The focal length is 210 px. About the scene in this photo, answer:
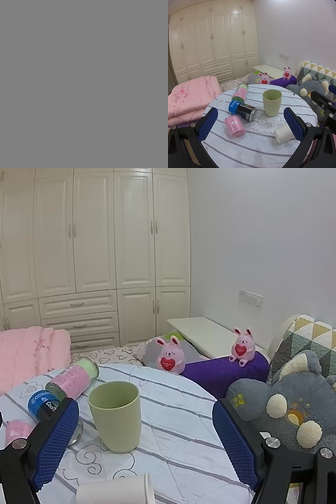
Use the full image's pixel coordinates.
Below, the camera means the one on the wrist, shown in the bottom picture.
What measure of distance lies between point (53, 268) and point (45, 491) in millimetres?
1928

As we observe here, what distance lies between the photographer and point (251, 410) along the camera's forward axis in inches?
29.28

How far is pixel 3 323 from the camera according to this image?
162.3 cm

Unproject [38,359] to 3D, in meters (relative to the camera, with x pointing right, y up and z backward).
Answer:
(-0.705, -0.125, -0.990)

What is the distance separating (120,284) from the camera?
6.434 feet

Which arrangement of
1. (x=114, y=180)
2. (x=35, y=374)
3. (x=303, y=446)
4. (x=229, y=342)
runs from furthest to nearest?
(x=114, y=180) > (x=229, y=342) > (x=35, y=374) > (x=303, y=446)

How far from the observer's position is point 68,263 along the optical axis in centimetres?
171.8

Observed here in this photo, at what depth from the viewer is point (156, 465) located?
0.28m

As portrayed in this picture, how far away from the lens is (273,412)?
66.6 cm

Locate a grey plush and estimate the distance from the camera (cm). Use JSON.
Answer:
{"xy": [302, 410], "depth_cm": 58.2}

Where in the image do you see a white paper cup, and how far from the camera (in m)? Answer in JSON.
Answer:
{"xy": [116, 501], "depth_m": 0.166}

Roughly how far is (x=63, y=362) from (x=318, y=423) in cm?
125.7

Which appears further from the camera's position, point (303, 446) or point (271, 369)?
point (271, 369)

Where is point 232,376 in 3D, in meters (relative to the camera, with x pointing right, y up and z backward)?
(0.274, -0.164, -0.843)

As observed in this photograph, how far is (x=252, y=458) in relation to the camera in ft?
0.22

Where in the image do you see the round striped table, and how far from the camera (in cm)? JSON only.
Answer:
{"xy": [183, 458], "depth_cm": 28.9}

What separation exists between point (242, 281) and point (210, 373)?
88.7 centimetres

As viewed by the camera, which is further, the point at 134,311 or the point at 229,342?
the point at 134,311

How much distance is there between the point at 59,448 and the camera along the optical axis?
0.08m

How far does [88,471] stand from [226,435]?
0.853 feet
